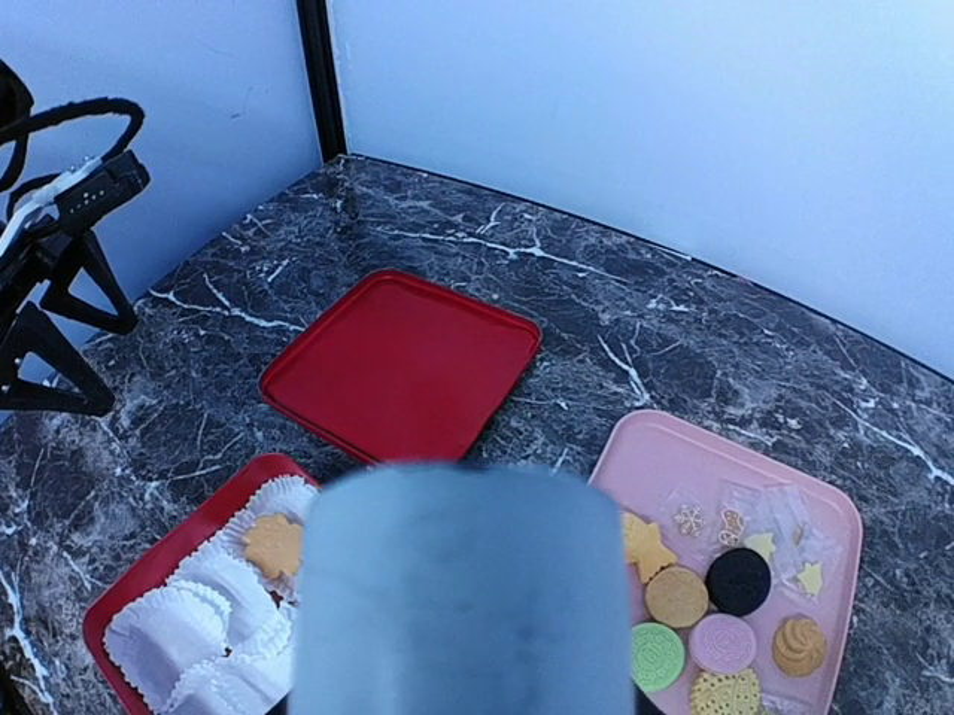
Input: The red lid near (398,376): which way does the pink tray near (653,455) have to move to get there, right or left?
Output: Left
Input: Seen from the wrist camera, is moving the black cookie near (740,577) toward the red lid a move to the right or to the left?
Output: Left
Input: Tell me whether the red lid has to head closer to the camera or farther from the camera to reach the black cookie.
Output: Closer
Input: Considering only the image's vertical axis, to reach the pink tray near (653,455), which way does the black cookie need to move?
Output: Up
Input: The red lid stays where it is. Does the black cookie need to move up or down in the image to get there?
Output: Up
